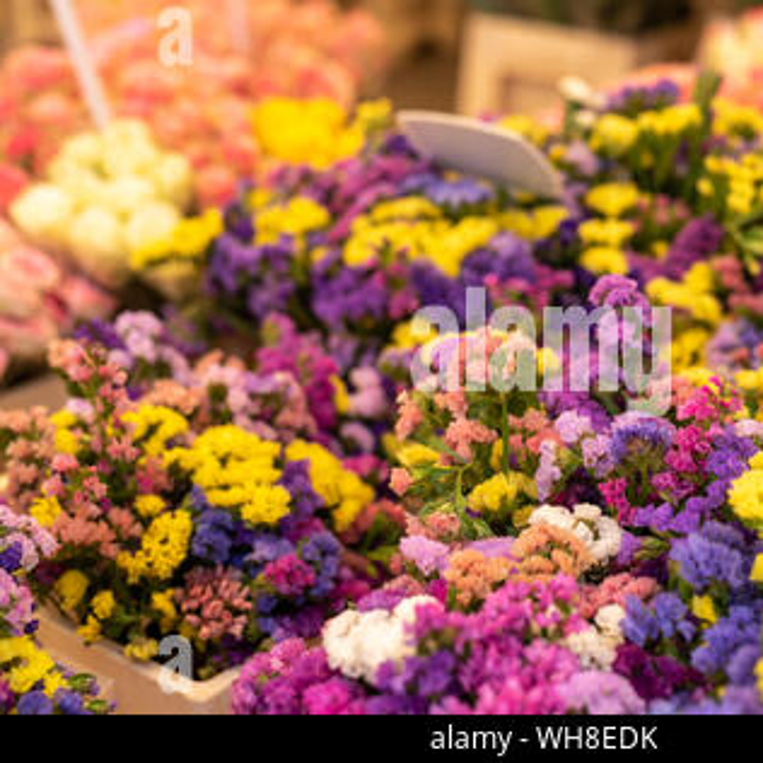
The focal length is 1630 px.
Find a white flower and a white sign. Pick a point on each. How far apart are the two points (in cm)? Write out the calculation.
White flower: pixel (370, 641), depth ≈ 83.6 cm
White sign: pixel (481, 150), depth ≈ 131.9 cm
Difference across the image ≈ 32.2 cm
Depth difference = 131.9 − 83.6 = 48.3 cm
Total distance = √(difference across the image² + depth difference²) = √(32.2² + 48.3²) = 58.0 cm
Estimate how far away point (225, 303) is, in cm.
135.5
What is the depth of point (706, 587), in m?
0.843
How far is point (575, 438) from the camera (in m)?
0.948
